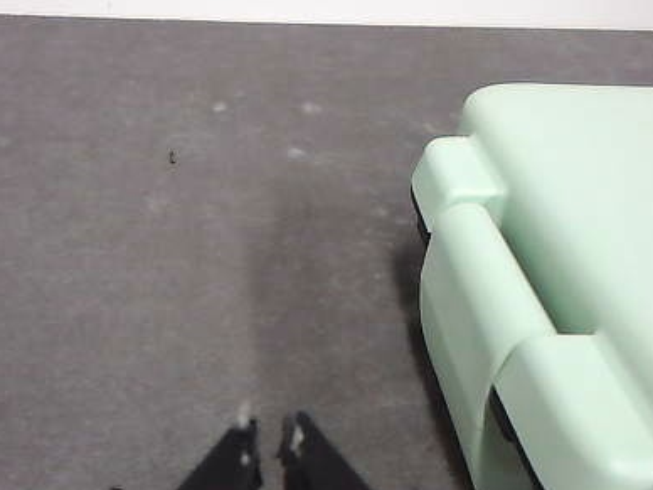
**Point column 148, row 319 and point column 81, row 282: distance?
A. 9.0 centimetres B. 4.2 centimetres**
B

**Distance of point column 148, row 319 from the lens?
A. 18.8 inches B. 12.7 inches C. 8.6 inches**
B

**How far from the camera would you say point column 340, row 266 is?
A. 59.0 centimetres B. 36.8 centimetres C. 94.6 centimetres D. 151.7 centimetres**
B

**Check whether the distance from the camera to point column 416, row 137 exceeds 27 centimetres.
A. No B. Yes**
B

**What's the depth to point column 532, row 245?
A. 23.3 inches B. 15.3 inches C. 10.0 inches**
C

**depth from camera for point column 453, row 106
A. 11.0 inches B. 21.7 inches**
B

